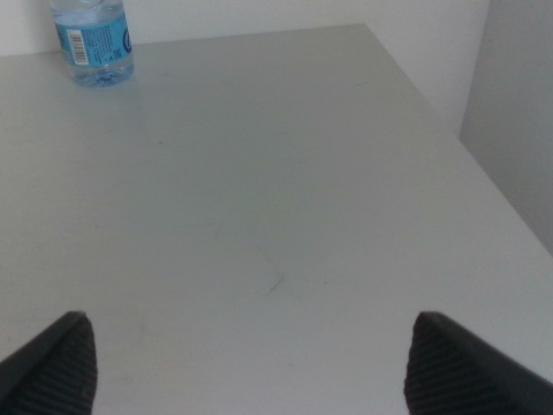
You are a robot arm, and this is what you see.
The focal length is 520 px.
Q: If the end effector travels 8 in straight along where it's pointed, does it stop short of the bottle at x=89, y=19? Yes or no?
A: yes
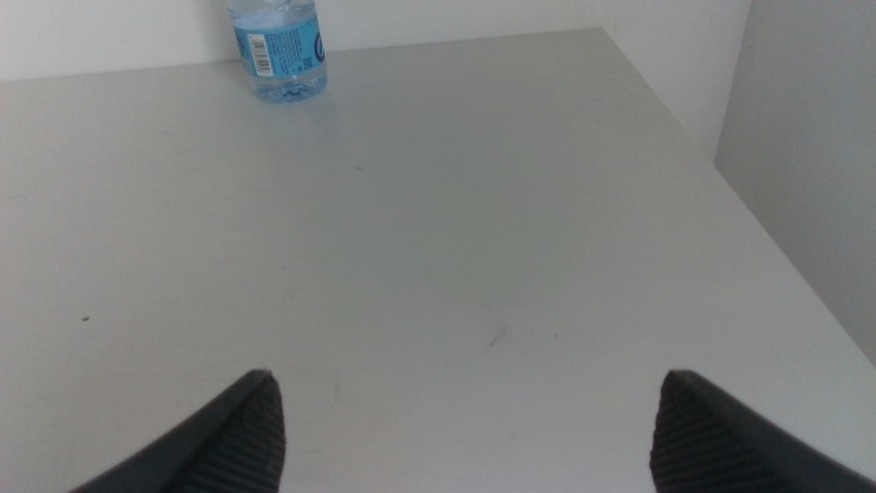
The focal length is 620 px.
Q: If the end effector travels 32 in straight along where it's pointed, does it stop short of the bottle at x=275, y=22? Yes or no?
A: no
